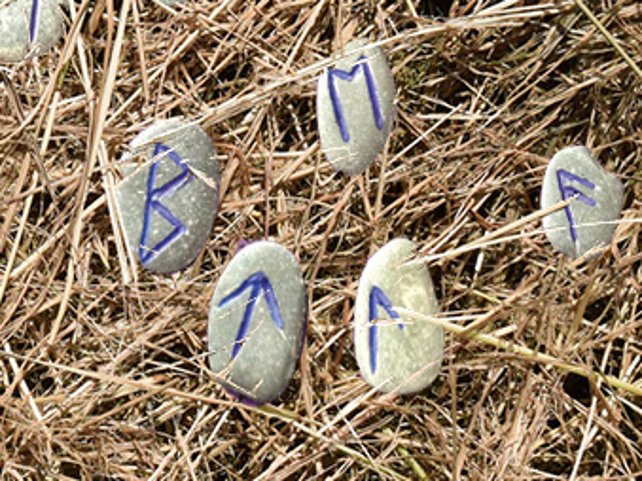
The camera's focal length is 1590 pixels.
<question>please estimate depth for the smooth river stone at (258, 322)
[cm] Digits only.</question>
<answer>33.7</answer>
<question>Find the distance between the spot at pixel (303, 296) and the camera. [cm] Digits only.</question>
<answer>34.2</answer>
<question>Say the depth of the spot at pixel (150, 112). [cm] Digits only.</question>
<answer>33.9</answer>
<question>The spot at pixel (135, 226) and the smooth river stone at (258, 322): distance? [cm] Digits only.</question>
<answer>3.4</answer>
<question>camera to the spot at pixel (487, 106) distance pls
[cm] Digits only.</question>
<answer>36.1</answer>
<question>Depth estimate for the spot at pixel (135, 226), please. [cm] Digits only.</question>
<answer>33.3</answer>
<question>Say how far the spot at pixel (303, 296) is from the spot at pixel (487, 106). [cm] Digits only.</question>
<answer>6.2</answer>
